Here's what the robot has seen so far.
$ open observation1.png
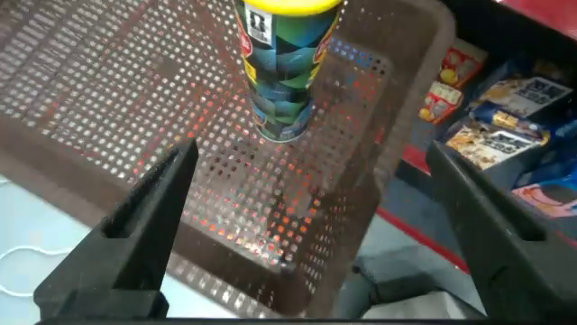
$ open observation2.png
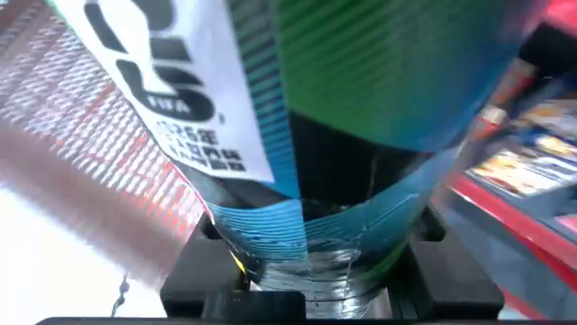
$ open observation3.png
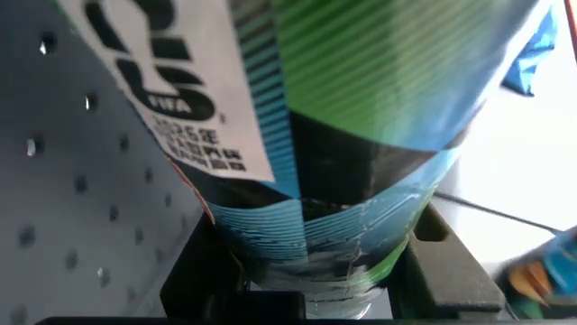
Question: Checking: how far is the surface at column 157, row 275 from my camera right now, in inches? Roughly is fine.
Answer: 7 inches

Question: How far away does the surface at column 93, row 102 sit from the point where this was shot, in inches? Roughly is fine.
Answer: 4 inches

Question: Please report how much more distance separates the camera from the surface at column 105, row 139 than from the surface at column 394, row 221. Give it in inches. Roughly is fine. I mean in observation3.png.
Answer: 3 inches

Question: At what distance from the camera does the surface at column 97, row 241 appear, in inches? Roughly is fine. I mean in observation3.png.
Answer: 5 inches

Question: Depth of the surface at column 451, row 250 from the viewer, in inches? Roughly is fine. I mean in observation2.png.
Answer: 3 inches

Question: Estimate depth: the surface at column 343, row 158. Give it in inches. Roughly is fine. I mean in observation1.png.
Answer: 15 inches

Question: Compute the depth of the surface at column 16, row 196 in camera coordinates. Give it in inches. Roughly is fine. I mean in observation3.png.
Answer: 4 inches

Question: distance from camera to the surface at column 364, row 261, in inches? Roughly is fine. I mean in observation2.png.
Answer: 3 inches

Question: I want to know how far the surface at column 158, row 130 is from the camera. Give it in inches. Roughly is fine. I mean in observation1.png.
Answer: 15 inches

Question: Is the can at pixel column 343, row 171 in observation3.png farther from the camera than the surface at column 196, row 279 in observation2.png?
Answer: no

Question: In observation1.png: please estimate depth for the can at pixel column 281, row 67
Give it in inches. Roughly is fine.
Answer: 9 inches

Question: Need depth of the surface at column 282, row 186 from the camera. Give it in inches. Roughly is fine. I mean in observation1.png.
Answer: 15 inches

